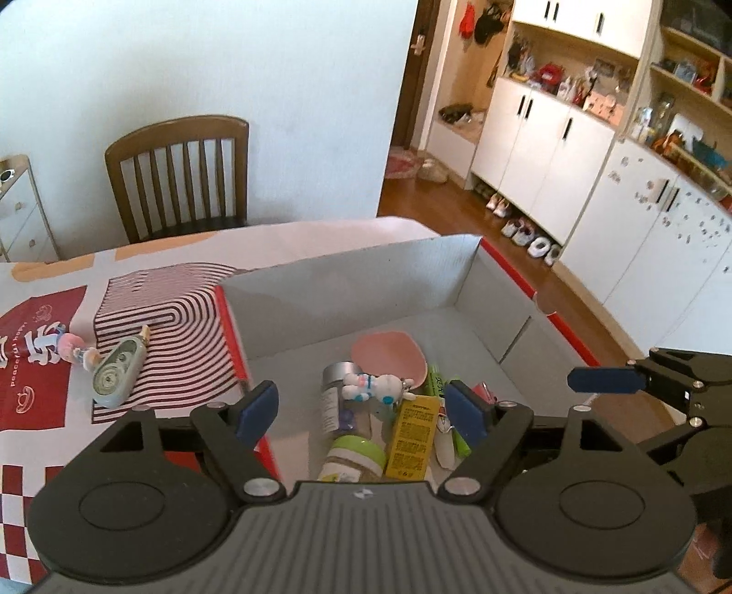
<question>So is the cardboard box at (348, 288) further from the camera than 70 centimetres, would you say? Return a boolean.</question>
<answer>false</answer>
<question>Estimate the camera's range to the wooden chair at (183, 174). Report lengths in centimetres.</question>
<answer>93.8</answer>
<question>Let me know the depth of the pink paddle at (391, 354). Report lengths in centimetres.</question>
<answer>33.7</answer>
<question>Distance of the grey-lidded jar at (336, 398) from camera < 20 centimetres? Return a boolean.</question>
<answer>false</answer>
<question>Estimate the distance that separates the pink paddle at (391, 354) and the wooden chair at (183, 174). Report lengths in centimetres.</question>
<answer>97.3</answer>
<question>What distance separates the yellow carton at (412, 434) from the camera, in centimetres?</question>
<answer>25.7</answer>
